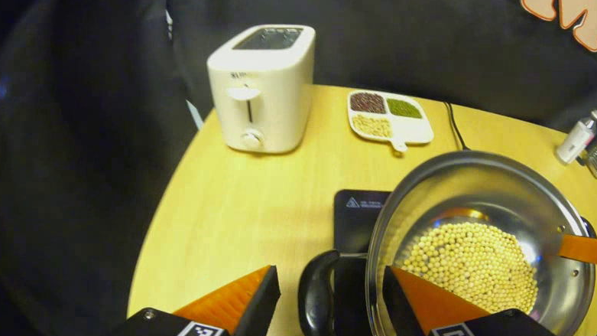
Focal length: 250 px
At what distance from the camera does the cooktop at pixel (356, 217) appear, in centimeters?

approx. 23.5 centimeters

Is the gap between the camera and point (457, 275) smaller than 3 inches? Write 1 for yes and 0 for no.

0

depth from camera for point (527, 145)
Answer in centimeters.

approx. 38.2 centimeters

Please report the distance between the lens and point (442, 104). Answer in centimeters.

approx. 46.0 centimeters

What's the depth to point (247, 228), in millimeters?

approx. 270 millimeters

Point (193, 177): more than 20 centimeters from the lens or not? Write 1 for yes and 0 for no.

1

